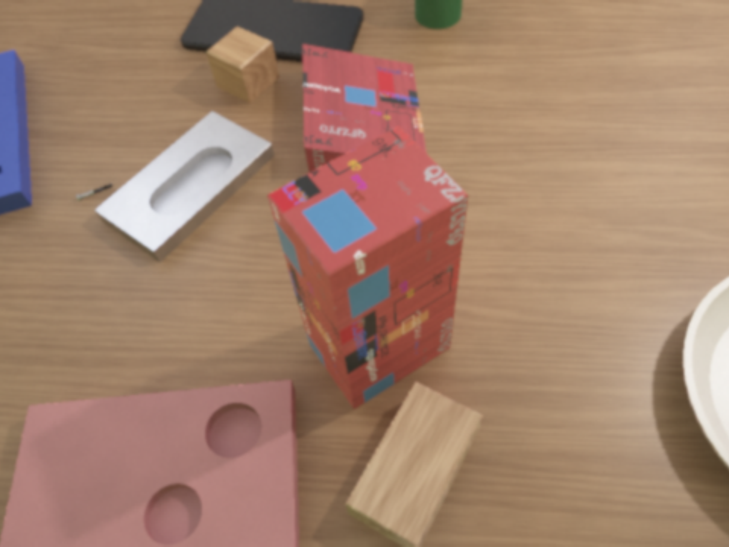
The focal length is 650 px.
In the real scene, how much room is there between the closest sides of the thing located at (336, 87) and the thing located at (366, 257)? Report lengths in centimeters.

about 10.0 cm

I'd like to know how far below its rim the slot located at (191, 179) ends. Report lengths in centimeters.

about 0.8 cm

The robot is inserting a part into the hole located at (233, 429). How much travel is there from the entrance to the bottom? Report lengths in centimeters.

about 0.9 cm

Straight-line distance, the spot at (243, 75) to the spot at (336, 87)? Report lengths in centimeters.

about 6.9 cm

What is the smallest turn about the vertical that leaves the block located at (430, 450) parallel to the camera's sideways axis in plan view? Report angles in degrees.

about 60°

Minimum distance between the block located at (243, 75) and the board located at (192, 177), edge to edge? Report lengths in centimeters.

about 2.9 cm

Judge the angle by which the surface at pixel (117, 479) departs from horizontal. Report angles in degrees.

about 0°

